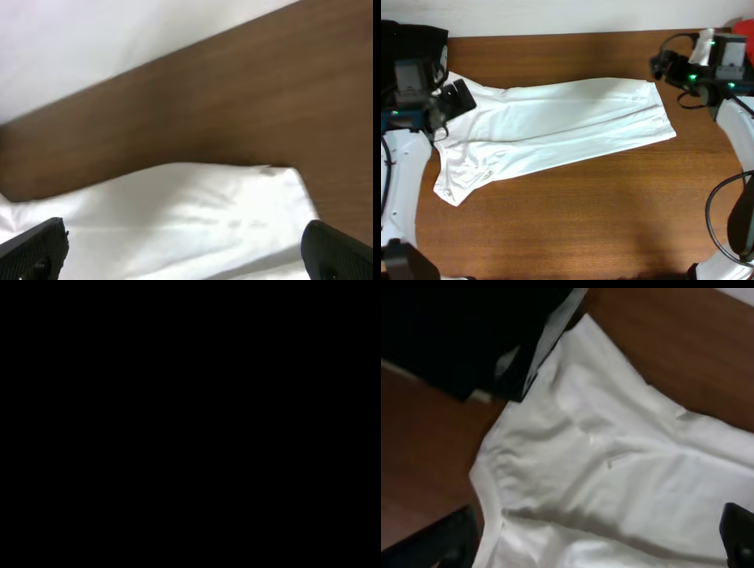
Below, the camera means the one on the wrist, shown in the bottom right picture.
Quick one: fingertip distance to the black garment located at (430,327)? A rough figure will do.
roughly 261 millimeters
